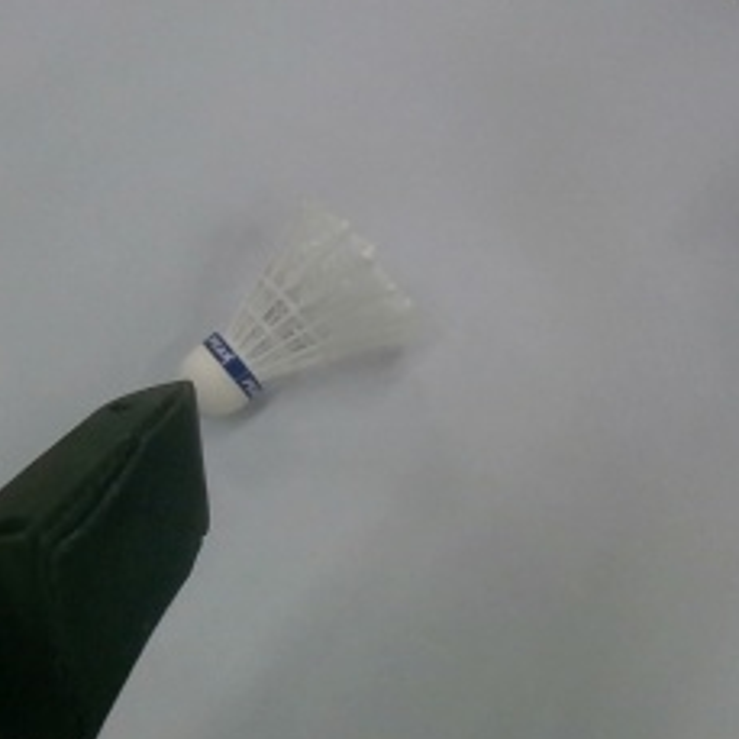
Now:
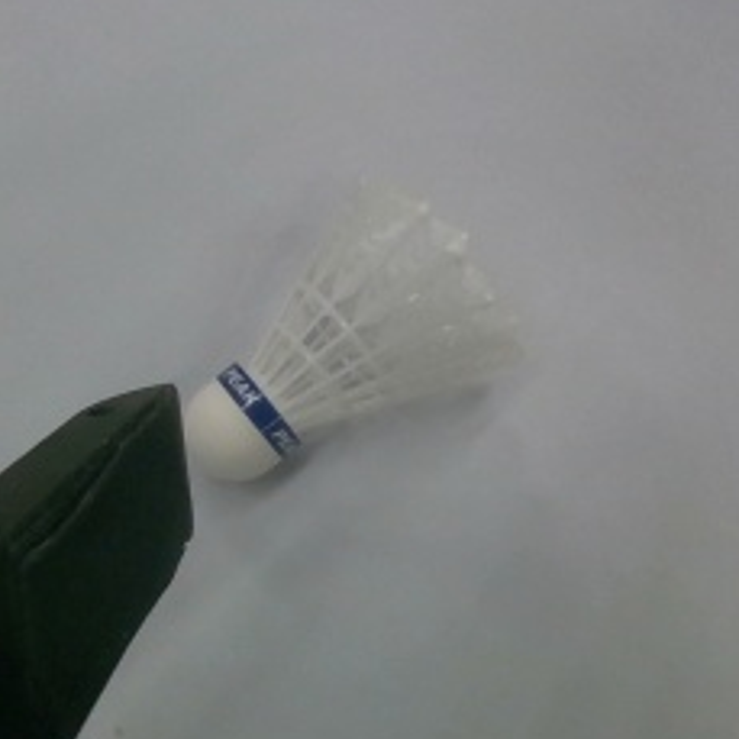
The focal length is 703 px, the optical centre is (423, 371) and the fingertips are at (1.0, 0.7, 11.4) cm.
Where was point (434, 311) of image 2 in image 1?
[353, 297]
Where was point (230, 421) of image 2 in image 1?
[212, 372]
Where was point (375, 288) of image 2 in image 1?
[313, 281]
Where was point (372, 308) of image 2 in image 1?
[311, 294]
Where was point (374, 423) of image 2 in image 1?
[316, 374]
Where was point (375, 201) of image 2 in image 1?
[312, 219]
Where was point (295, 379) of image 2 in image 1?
[258, 343]
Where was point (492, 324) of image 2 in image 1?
[394, 306]
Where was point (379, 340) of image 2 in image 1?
[316, 316]
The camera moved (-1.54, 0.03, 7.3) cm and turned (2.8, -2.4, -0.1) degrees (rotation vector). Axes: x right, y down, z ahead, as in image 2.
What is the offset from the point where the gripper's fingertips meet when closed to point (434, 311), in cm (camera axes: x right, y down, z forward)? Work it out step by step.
Same point in image 1: (353, 297)
Lens distortion: small
With the camera's turn undone = (353, 297) rotated by (-2.8, 2.4, 0.1) degrees = (383, 332)
Disparity in x = 383 - 434 = -51 px
Pixels from centre = 383 - 423 = -40 px
Depth = (focal length × move right - pixels from centre × move ahead) / disparity = (703 × (-1.54) - (-40) × 7.3) / (-51) = (-1082.62 - (-292)) / (-51) = -790.62 / (-51) = 15.5 cm
Right of the camera = (x - centre x) × depth / focal length = (434 - 423) × 15.5 / 703 = 0.2 cm
Down from the camera = (y - centre y) × depth / focal length = (311 - 371) × 15.5 / 703 = -1.3 cm
Offset = (right, down, depth) - fingertips = (0.2, -1.3, 15.5) - (1.0, 0.7, 11.4) = (-0.8, -2.0, 4.1) cm
Between the fingers? no
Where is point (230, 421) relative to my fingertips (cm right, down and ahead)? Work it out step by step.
Same point in image 1: (212, 372)
Lens distortion: small
With the camera's turn undone = (212, 372) rotated by (-2.8, 2.4, 0.1) degrees = (243, 406)
Disparity in y = 406 - 421 = -15 px
Pixels from centre = 406 - 371 = 35 px
Depth = (focal length × move down - pixels from centre × move ahead) / disparity = (703 × 0.03 - 35 × 7.3) / (-15) = (21.09 - 255.5) / (-15) = -234.41 / (-15) = 15.6 cm
Right of the camera = (x - centre x) × depth / focal length = (230 - 423) × 15.6 / 703 = -4.3 cm
Down from the camera = (y - centre y) × depth / focal length = (421 - 371) × 15.6 / 703 = 1.1 cm
Offset = (right, down, depth) - fingertips = (-4.3, 1.1, 15.6) - (1.0, 0.7, 11.4) = (-5.3, 0.4, 4.2) cm
Between the fingers? no
